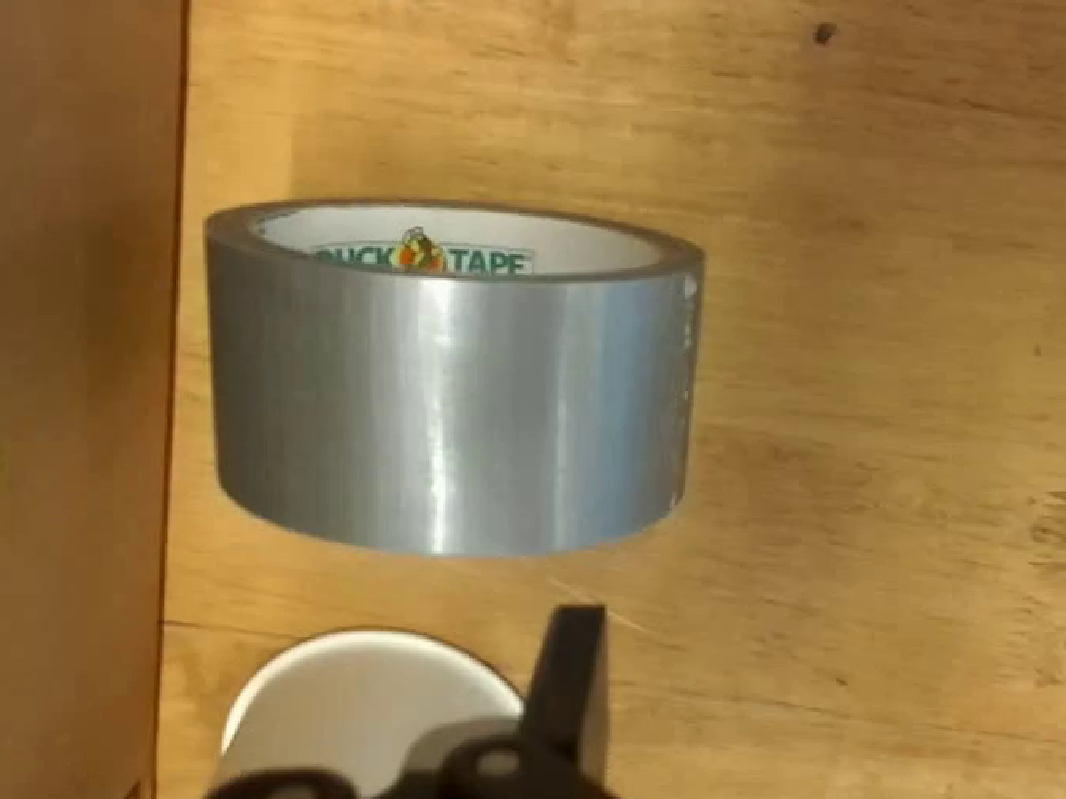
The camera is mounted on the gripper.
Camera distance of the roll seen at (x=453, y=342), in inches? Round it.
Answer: 7 in.
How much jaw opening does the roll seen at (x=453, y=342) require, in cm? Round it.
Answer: 8 cm.
